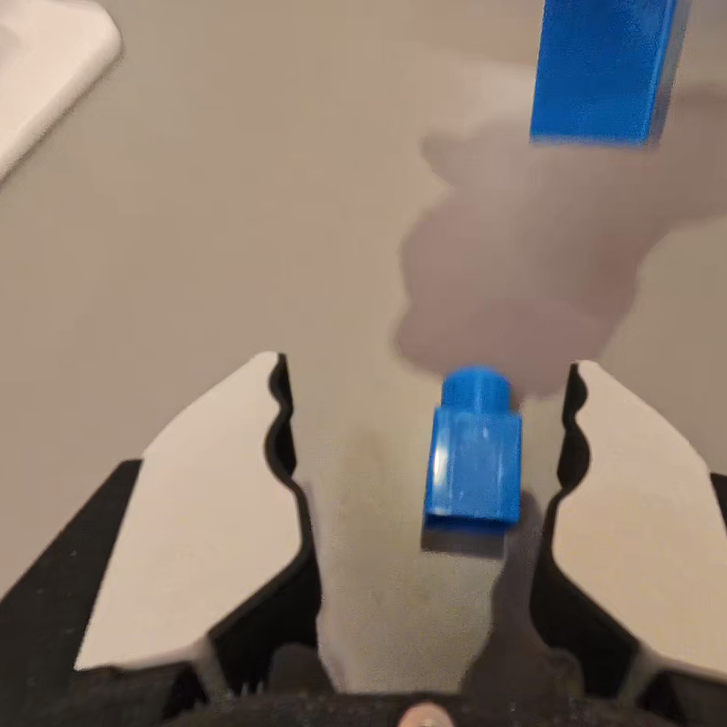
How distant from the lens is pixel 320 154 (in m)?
0.28

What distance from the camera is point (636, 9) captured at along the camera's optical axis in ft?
0.38

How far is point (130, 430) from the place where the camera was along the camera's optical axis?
8.50 inches

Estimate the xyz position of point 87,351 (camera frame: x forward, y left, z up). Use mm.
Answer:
(234, 115, 3)

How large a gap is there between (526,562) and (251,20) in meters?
0.34

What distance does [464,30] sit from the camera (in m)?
0.31

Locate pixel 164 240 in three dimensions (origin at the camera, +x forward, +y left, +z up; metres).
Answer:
(0.258, 0.091, 0.057)

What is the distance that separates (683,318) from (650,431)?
0.16 meters

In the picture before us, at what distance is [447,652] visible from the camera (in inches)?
6.51

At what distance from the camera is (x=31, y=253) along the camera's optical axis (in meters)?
0.26

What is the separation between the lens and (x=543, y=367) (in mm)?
209

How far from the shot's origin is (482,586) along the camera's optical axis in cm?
17.3

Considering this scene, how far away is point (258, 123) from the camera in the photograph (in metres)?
0.29

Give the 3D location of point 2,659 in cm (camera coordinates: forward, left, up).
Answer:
(6.3, 4.2, -3.5)

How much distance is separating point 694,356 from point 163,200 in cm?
26.3
